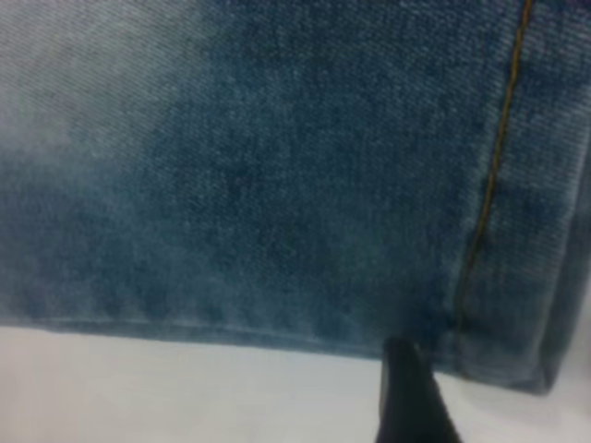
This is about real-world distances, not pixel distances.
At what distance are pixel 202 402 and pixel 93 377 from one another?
0.044m

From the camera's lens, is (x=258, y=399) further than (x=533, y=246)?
Yes

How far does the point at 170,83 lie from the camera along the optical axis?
0.129 metres

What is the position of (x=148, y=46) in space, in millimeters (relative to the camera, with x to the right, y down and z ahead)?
(-32, -40, 127)

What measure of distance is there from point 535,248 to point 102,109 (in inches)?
4.07

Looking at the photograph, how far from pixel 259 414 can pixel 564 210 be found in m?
0.103

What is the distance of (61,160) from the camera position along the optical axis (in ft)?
0.487

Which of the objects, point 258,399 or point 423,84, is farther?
point 258,399

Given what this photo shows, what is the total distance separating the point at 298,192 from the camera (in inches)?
5.06

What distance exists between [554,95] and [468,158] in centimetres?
1.9

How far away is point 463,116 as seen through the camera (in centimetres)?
11.1

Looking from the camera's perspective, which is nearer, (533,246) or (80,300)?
(533,246)

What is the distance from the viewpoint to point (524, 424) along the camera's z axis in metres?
0.135

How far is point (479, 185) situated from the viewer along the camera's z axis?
4.53 inches

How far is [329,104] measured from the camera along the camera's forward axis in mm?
119

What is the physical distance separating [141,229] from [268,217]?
0.037 meters

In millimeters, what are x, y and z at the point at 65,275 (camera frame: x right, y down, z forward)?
(-65, 14, 164)

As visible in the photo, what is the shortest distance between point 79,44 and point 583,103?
10.9cm

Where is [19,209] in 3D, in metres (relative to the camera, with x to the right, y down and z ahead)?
(-0.077, -0.005, 0.161)

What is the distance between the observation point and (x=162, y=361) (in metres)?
0.174

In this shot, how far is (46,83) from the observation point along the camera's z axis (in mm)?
140
